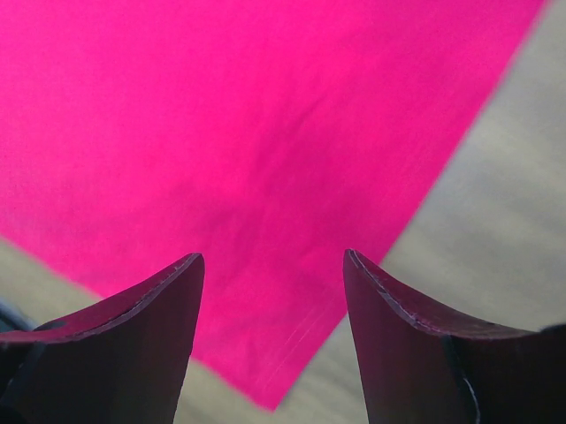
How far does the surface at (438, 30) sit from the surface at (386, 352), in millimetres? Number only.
192
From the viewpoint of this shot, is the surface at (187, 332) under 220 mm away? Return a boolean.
True
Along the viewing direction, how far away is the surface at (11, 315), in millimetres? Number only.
288
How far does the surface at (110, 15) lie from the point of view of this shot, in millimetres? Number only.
230
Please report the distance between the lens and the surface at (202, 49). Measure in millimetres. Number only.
224
